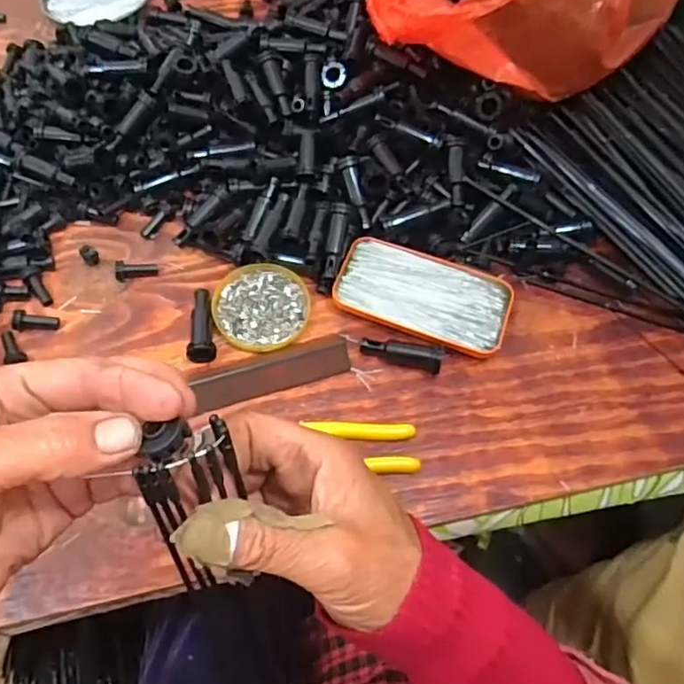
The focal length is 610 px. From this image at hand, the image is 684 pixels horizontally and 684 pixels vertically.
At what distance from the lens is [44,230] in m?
0.531

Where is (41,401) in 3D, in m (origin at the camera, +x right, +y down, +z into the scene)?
(-0.119, 0.024, 0.232)

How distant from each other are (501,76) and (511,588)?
0.976m

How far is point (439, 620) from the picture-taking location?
0.258 metres

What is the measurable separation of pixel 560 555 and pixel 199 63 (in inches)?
40.12

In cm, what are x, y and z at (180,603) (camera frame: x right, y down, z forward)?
(-14.0, 22.3, 52.7)

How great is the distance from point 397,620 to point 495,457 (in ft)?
0.818

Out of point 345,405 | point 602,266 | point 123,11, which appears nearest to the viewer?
point 345,405

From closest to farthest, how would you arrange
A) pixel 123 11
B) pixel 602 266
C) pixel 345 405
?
1. pixel 345 405
2. pixel 602 266
3. pixel 123 11

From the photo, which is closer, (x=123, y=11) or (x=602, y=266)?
(x=602, y=266)

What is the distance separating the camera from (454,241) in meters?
0.562

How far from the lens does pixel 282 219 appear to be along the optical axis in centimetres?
54.0

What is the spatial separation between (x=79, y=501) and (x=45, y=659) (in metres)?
0.912

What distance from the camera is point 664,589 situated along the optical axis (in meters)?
0.749

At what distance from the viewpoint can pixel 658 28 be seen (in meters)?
0.622

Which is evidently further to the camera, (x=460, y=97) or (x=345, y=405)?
(x=460, y=97)

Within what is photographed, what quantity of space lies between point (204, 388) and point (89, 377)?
0.262 m

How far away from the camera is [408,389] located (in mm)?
509

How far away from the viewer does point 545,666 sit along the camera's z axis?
0.927 feet

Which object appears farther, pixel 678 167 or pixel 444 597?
pixel 678 167

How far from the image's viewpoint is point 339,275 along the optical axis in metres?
0.535

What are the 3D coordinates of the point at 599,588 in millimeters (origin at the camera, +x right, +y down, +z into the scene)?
(341, 328, 885)

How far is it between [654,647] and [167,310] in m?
0.668
